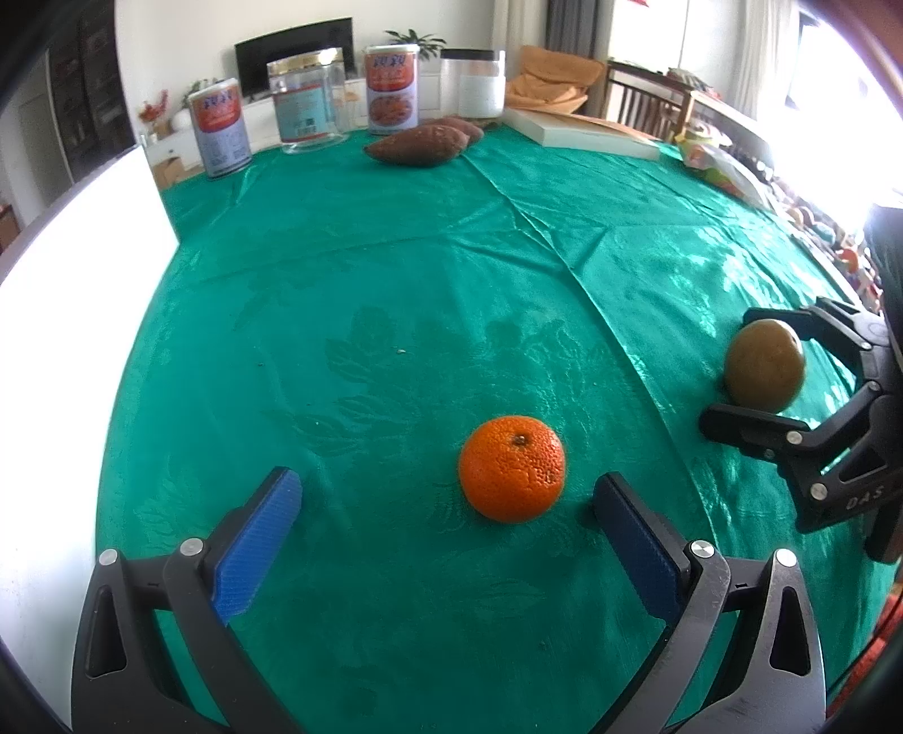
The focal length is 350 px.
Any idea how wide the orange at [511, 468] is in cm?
3.2 centimeters
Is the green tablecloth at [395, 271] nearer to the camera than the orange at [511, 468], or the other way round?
the orange
